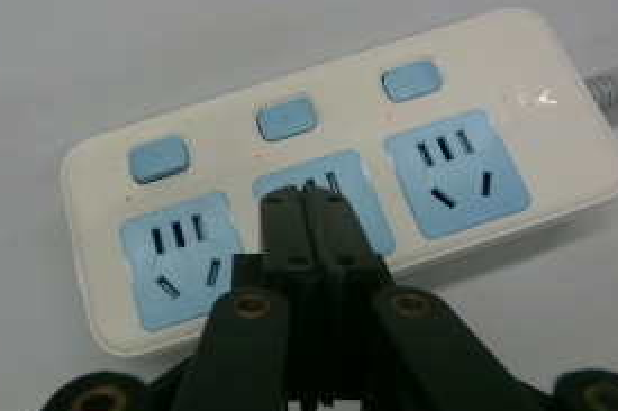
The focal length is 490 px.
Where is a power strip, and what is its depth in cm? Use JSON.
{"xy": [448, 126], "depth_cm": 14.9}
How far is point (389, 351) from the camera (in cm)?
6.6
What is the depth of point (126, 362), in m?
0.164
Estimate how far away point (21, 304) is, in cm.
17.2
